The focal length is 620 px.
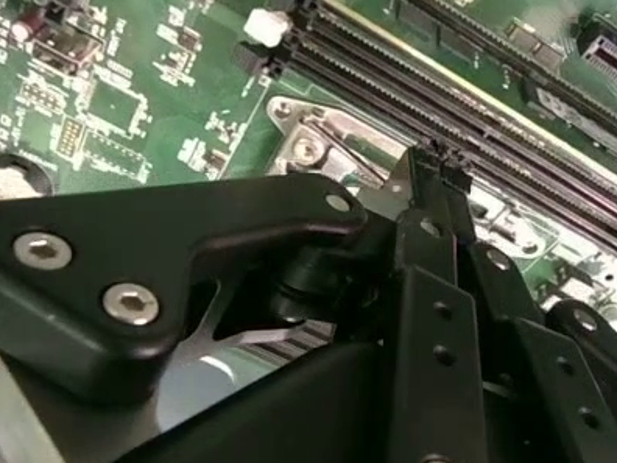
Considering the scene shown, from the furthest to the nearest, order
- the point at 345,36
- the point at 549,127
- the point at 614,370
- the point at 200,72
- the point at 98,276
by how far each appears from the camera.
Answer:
the point at 200,72 > the point at 345,36 > the point at 549,127 > the point at 614,370 > the point at 98,276

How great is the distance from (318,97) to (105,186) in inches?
3.42

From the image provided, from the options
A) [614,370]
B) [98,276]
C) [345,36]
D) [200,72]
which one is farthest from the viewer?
[200,72]

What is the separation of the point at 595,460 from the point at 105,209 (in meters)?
0.07

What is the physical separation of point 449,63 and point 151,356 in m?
0.10

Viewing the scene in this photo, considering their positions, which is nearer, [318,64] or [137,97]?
[318,64]

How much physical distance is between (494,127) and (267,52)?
6.8 centimetres

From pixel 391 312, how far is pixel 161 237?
0.113ft

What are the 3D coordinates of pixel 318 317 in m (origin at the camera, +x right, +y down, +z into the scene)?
(0.002, 0.015, 0.111)

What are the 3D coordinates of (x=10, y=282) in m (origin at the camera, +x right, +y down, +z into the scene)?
(-0.032, 0.006, 0.071)

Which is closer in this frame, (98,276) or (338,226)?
(98,276)

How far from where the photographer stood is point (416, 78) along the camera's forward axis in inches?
6.69

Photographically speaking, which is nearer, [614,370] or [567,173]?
[614,370]

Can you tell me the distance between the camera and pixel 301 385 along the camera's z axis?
78 millimetres

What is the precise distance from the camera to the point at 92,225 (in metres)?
0.08

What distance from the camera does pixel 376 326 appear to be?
0.10m

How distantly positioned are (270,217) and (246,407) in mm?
36

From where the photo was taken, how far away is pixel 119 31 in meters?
0.18

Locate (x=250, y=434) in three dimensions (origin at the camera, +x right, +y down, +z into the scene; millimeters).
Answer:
(-6, 22, 69)

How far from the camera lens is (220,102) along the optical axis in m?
0.19

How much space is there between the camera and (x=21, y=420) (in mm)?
73

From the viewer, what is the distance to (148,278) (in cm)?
7.9

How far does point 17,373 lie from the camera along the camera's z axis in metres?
0.07
